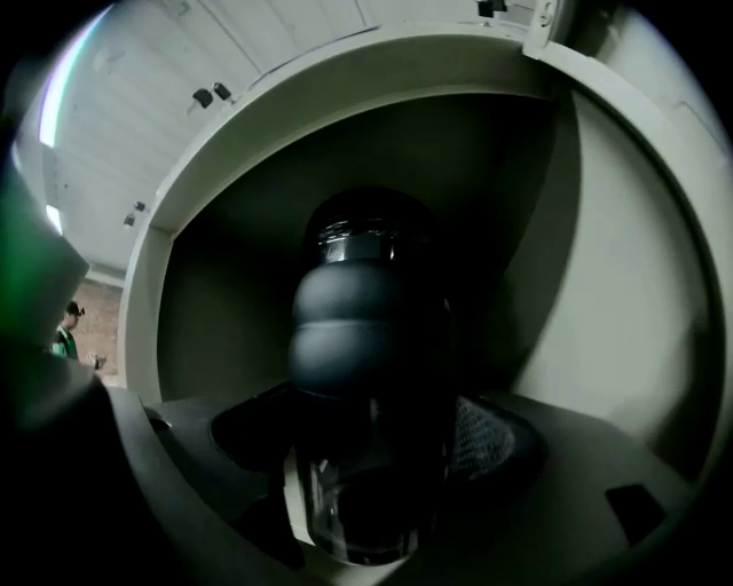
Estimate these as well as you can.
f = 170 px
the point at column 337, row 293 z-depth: 3.2 inches.
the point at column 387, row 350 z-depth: 2.9 inches.
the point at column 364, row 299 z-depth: 3.1 inches.
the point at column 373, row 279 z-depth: 3.1 inches.
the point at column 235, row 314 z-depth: 5.4 inches.
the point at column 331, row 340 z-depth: 3.1 inches.
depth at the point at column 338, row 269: 3.4 inches.
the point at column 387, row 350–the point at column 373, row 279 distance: 1.3 inches.
